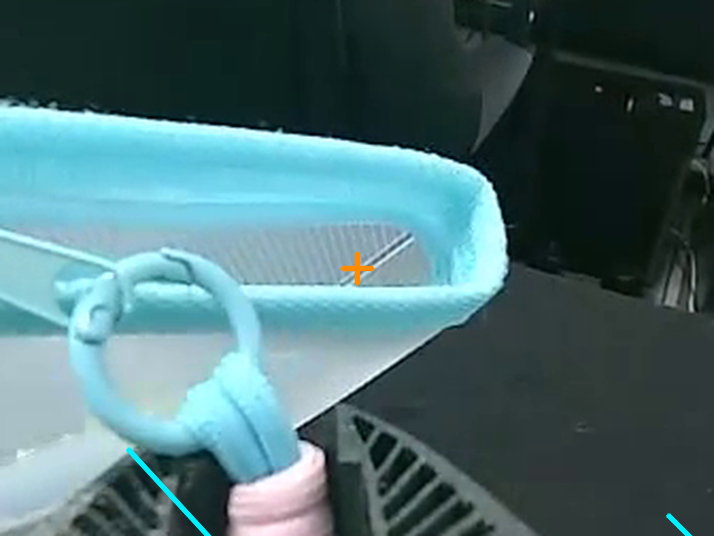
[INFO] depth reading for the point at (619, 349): 39.7 cm
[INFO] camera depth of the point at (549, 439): 35.3 cm
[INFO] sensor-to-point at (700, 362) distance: 39.5 cm
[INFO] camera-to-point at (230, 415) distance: 11.5 cm
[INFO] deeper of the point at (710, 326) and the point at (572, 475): The point at (710, 326)
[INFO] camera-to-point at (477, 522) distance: 10.2 cm
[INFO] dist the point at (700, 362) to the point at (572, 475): 9.0 cm
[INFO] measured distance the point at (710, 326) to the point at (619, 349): 4.7 cm
